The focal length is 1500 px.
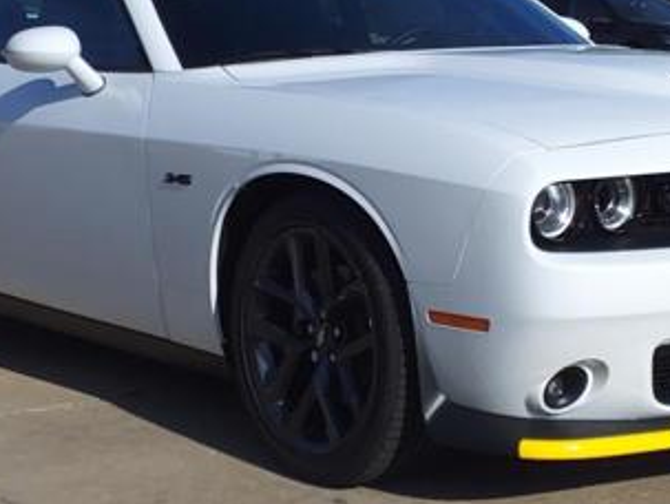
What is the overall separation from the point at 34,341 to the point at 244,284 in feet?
6.72

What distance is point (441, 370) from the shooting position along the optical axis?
352cm

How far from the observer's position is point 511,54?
15.0 ft

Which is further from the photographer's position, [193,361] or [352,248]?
[193,361]

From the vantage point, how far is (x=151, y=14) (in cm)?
448

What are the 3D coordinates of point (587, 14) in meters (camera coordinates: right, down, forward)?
(3.42, -3.22, 20.07)

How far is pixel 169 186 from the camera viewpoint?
13.7 ft

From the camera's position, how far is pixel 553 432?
137 inches

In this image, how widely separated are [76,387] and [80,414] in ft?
1.12

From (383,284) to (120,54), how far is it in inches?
54.9

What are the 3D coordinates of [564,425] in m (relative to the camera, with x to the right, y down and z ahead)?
(0.54, 0.40, 3.48)

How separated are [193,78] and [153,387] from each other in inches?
50.4

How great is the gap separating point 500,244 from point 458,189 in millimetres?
169

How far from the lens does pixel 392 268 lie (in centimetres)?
363

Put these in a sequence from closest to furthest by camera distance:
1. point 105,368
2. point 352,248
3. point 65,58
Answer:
1. point 352,248
2. point 65,58
3. point 105,368

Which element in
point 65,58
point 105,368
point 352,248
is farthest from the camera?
point 105,368

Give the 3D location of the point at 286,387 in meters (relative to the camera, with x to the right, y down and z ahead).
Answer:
(-0.13, 0.36, 4.03)

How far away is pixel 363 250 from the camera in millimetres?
3652

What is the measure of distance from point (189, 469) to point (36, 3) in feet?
5.83

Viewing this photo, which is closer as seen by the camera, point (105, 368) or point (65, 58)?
point (65, 58)

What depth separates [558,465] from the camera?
13.6 feet

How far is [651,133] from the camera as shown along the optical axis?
3.44m
